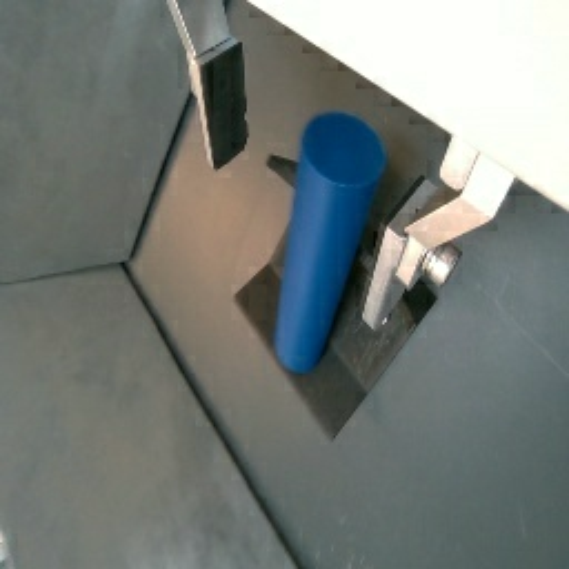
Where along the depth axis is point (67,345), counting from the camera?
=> Around 15.7 inches
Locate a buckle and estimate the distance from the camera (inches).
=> I can't tell, because I don't see any buckle.
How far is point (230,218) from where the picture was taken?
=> Around 13.5 inches
